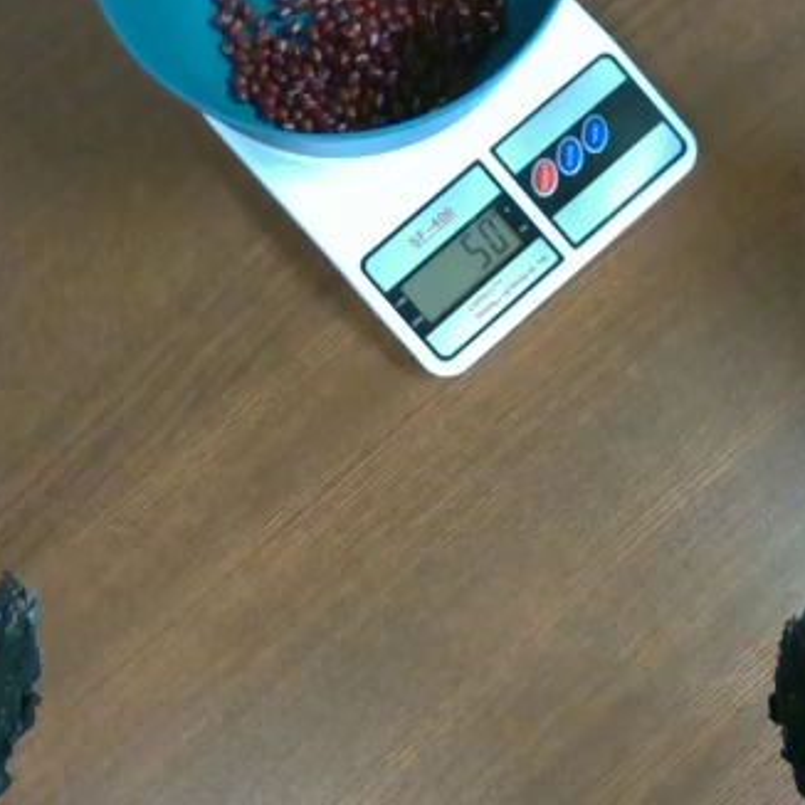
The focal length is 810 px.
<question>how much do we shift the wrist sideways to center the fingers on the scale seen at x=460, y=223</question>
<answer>1.6 cm right</answer>
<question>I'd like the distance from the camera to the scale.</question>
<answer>roughly 33.5 cm</answer>
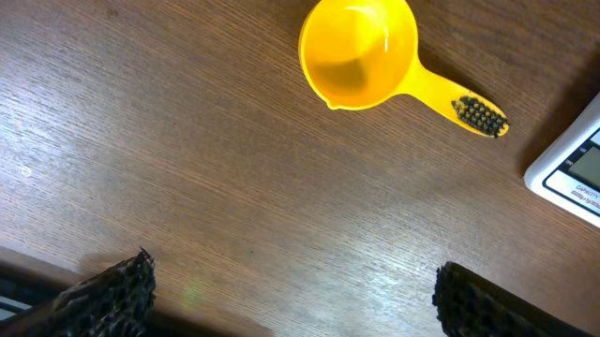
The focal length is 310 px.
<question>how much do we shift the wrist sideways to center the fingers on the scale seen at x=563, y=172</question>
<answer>17.9 cm right</answer>
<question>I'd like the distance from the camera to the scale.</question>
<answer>roughly 20.4 cm</answer>
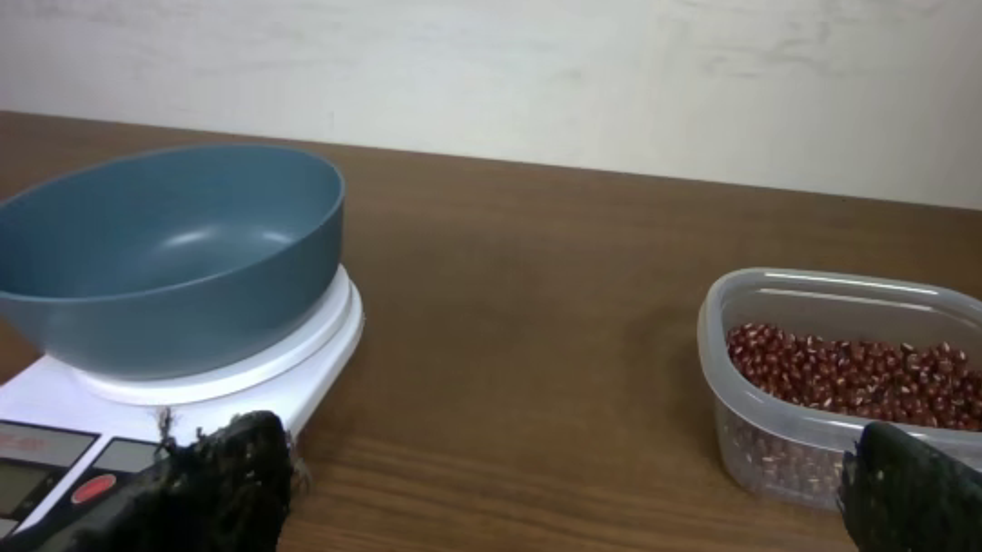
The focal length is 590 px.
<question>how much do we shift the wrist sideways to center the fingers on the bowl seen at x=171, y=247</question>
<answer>25.4 cm left</answer>
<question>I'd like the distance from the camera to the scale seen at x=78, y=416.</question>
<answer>roughly 28.1 cm</answer>
